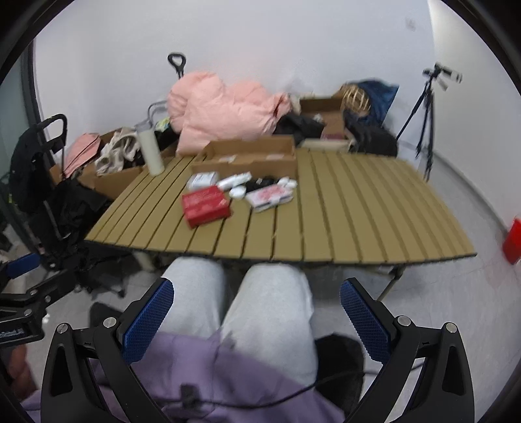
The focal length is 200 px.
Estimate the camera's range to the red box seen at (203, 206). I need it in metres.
I'd estimate 0.443 m.
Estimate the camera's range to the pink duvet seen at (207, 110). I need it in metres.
I'd estimate 0.673 m.
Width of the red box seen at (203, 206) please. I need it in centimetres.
Best guess: 10.2 cm.
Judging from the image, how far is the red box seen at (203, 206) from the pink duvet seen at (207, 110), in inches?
Roughly 18.1 in.
